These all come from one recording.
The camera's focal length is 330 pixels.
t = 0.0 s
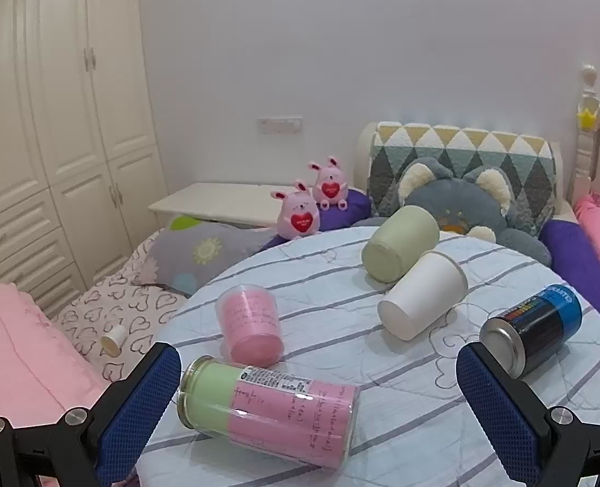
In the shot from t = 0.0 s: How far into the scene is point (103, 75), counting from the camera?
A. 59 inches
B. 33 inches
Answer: A
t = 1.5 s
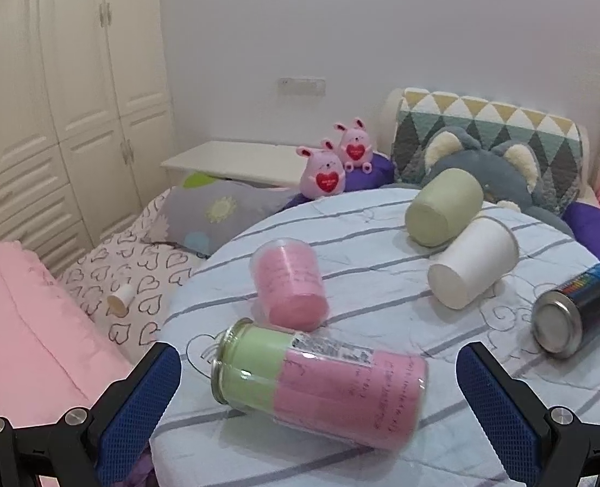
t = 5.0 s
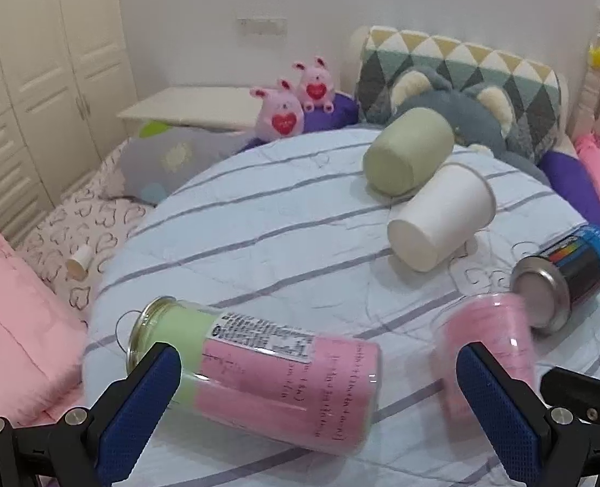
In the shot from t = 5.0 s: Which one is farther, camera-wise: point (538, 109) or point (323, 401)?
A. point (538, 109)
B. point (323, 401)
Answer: A
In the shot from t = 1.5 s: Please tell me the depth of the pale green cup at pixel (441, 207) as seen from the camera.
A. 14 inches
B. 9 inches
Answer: A
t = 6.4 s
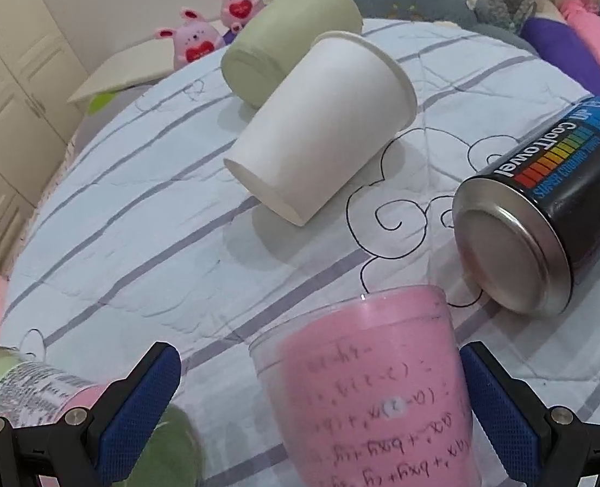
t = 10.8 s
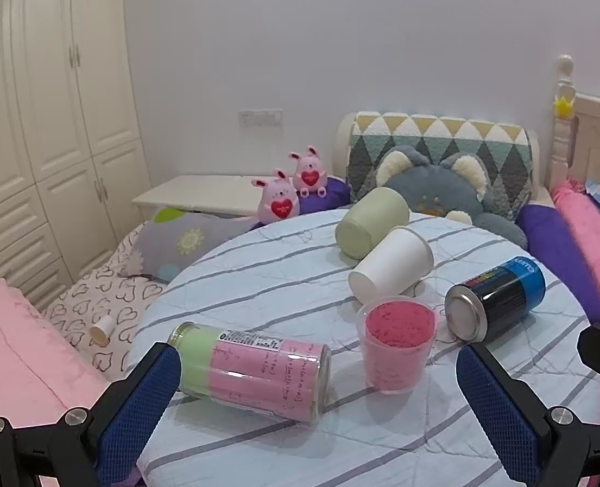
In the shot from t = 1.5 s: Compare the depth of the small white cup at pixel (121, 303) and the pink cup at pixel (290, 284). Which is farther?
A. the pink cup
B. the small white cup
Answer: B
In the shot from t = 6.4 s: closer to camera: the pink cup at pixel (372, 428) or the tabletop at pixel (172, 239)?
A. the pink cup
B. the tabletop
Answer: A
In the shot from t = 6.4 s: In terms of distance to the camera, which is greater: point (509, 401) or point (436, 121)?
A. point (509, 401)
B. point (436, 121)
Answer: B
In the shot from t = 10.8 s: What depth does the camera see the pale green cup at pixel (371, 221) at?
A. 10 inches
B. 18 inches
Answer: B
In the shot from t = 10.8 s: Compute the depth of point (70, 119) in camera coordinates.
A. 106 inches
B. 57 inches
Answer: B
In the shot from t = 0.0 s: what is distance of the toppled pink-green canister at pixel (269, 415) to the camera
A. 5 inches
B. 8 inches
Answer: B
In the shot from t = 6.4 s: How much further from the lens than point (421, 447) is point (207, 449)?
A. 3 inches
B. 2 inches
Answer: B
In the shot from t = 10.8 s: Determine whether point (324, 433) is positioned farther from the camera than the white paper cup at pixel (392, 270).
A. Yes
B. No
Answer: B
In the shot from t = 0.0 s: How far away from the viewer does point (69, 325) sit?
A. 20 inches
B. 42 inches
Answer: B
